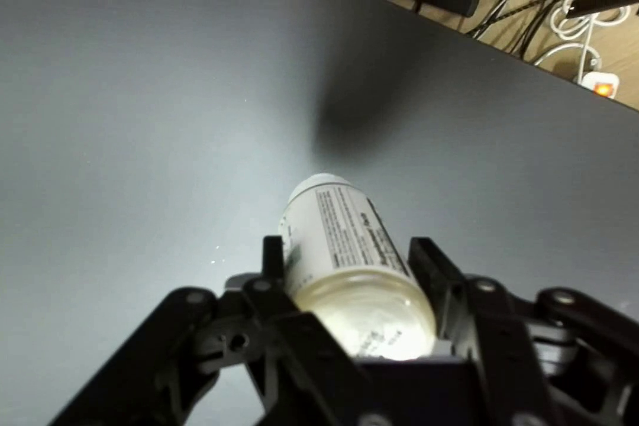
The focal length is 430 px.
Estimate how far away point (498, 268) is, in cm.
32.4
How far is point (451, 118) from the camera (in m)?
0.291
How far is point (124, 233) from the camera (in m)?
0.342
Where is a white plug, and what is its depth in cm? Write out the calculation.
Position in the image: (596, 80)
Edge pixels: (585, 73), (617, 89)
Size in the image = sqrt((617 - 585)^2 + (89 - 73)^2) = 36 px
Actual size: about 9.1 cm
Distance = focal length * actual size / size in the image = 430 * 9.1 / 36 = 108.7 cm
